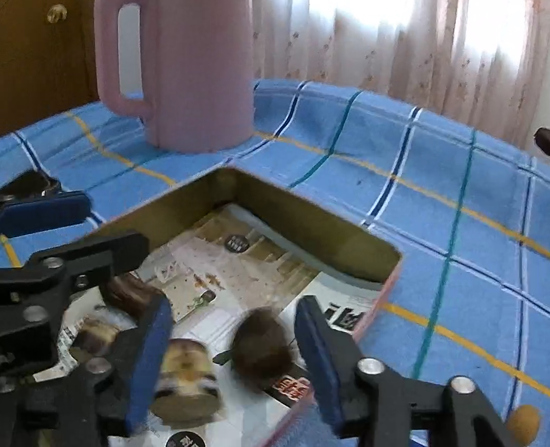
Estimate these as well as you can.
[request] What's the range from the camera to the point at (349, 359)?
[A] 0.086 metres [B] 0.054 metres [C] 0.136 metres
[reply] [A]
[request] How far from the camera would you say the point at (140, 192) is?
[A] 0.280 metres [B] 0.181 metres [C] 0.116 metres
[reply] [A]
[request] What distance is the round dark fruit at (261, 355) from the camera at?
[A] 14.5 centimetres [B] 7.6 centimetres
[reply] [A]
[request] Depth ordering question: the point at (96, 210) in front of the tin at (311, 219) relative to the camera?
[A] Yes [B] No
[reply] [B]
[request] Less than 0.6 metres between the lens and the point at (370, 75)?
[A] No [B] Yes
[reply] [A]
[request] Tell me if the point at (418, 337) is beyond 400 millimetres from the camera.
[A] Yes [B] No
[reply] [B]
